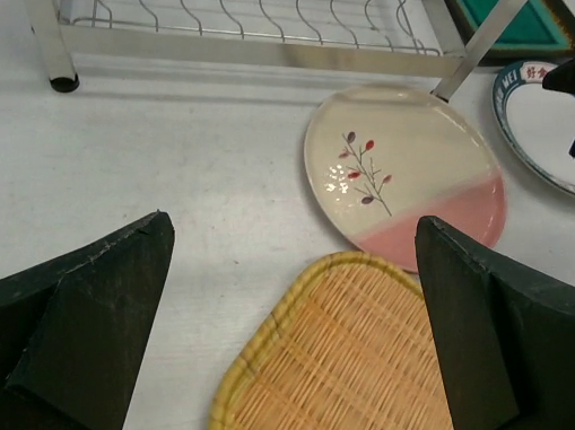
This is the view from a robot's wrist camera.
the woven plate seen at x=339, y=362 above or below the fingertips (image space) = Below.
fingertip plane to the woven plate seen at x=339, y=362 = 0.017 m.
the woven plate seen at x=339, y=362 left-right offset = Right 0.029 m.
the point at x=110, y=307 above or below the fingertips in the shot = Below.
